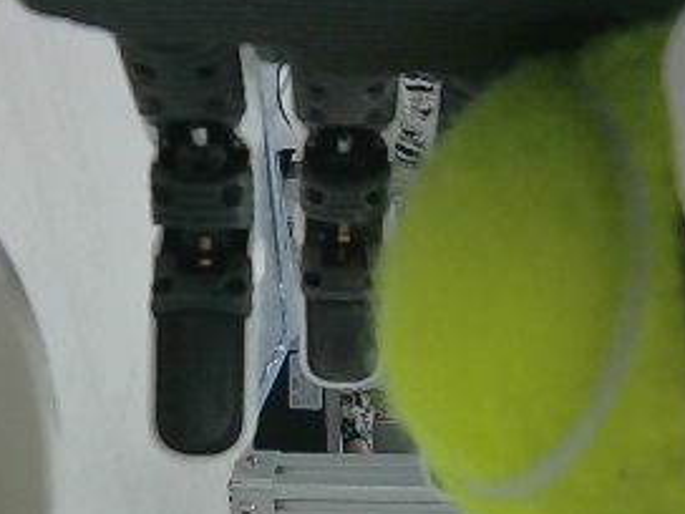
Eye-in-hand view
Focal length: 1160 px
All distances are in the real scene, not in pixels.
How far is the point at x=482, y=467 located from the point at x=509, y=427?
0.5 centimeters
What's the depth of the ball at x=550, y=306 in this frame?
9.4 centimeters
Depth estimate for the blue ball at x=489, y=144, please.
blue ball not found
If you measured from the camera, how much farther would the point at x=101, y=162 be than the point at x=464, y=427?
36.7 centimeters
